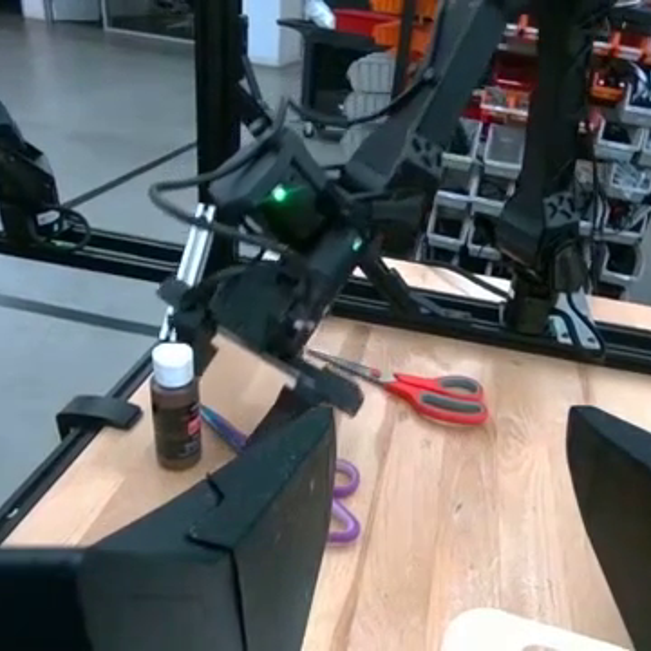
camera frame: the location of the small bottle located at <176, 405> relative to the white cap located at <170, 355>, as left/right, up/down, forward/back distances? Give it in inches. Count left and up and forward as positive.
0.0, -1.5, 0.4
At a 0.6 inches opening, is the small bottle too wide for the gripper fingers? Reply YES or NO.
YES
